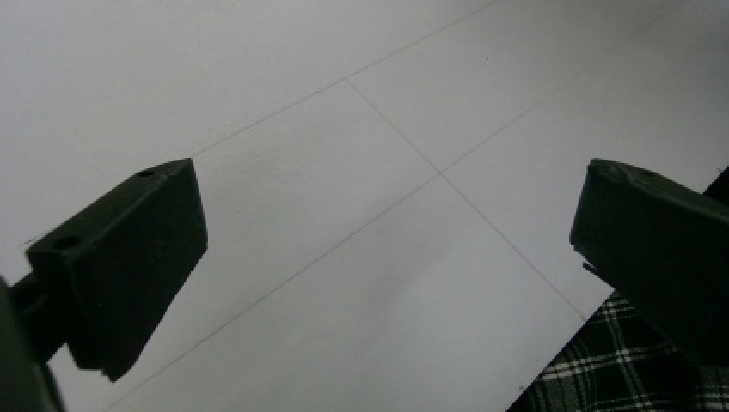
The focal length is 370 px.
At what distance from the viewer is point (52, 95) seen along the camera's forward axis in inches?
8.79

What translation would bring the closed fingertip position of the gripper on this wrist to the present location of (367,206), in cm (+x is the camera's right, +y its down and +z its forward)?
(-0.3, 0.5, 9.9)

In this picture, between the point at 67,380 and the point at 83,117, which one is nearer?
the point at 67,380

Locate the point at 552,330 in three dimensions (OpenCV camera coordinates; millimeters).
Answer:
(93, 62, 184)

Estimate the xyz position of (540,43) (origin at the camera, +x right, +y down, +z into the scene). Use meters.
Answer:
(0.134, -0.124, 0.282)

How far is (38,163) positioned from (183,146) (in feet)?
0.245

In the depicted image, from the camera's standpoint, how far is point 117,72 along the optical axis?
0.236m

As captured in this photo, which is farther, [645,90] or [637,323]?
[645,90]

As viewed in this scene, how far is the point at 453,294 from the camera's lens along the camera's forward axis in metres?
0.188

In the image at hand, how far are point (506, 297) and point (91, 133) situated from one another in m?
0.247

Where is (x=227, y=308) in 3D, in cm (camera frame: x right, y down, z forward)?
(-6.5, 4.8, 17.6)

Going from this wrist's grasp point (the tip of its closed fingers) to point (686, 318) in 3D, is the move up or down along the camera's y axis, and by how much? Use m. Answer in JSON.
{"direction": "down", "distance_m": 0.024}

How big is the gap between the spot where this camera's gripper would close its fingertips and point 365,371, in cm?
10.0

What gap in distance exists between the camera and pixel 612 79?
10.67 inches

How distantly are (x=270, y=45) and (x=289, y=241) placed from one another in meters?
0.147

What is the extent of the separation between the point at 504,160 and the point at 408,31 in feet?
0.408

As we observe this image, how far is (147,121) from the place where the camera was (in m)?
0.221

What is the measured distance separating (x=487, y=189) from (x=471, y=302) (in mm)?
69

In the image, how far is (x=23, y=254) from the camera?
0.585 feet

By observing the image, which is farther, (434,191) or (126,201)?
(434,191)

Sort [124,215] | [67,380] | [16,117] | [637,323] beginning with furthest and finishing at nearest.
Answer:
[16,117] > [637,323] > [67,380] > [124,215]

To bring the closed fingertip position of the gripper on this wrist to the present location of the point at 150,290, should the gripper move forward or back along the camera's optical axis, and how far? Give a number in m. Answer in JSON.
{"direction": "back", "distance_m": 0.038}

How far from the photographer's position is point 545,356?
17.8 centimetres

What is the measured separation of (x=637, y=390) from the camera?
17.2cm

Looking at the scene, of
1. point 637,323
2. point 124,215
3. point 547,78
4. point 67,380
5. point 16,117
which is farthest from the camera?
point 547,78

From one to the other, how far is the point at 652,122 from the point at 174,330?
31.9cm

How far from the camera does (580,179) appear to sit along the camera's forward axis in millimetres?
228
